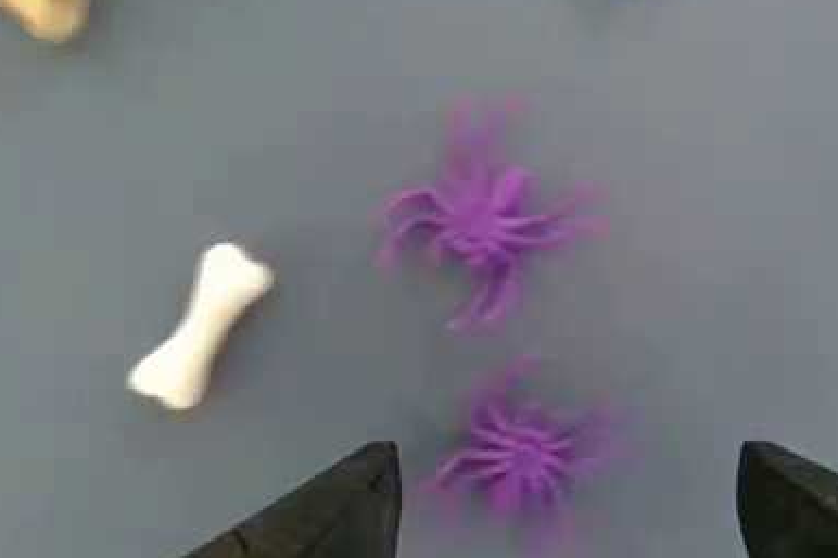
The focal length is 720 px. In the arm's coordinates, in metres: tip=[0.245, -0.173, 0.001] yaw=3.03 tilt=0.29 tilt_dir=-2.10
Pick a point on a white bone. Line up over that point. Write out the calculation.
White bone: pixel (198, 324)
Where the gripper would land: (557, 466)
Error right in the image ≈ -0.056 m
Error up in the image ≈ 0.024 m
Image right, in the arm's axes = (cos(yaw), sin(yaw)) = (cos(3.03), sin(3.03)) = (-0.994, 0.111)
Image up, in the arm's axes = (-sin(yaw), cos(yaw)) = (-0.111, -0.994)
Move = error right * image right + error up * image up = -0.056 * (-0.994, 0.111) + 0.024 * (-0.111, -0.994) = (0.053, -0.030) m
Goal = tip + move = (0.245, -0.173) + (0.053, -0.030) = (0.298, -0.203) m
Distance to move = sqrt(0.053^2 + (-0.030)^2) = 0.061 m
Lined up before moving (within 0.02 m)? 0.061 >= 0.02, so no
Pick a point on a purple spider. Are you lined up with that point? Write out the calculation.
Purple spider: pixel (517, 454)
Where the gripper would land: (557, 466)
Error right in the image ≈ -0.007 m
Error up in the image ≈ 0.001 m
Image right, in the arm's axes = (cos(yaw), sin(yaw)) = (cos(3.03), sin(3.03)) = (-0.994, 0.111)
Image up, in the arm's axes = (-sin(yaw), cos(yaw)) = (-0.111, -0.994)
Move = error right * image right + error up * image up = -0.007 * (-0.994, 0.111) + 0.001 * (-0.111, -0.994) = (0.007, -0.002) m
Goal = tip + move = (0.245, -0.173) + (0.007, -0.002) = (0.252, -0.175) m
Distance to move = sqrt(0.007^2 + (-0.002)^2) = 0.007 m
Lined up (within 0.02 m)? 0.007 < 0.02, so yes
